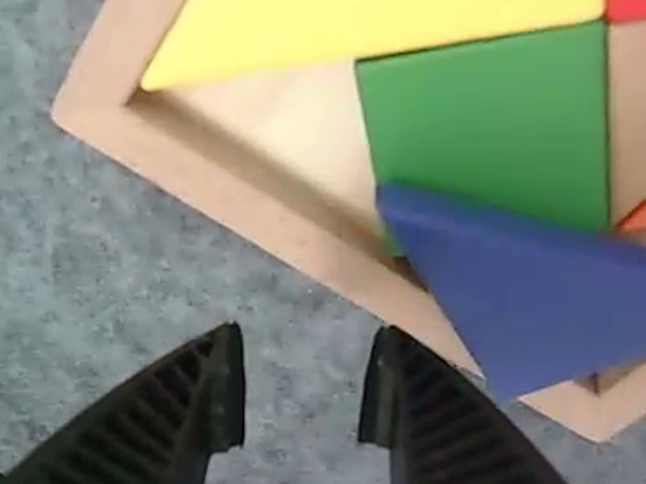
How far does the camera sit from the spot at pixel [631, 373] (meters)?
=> Approx. 0.148 m
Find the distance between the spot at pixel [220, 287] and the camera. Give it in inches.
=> Approx. 6.0 in
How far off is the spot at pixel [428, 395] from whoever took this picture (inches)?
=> Approx. 4.4 in
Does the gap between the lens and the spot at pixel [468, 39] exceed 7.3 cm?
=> Yes
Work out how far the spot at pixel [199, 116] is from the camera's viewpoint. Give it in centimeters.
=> Approx. 13.2 cm
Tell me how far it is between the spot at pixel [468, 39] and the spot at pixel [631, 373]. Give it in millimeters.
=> Approx. 73 mm
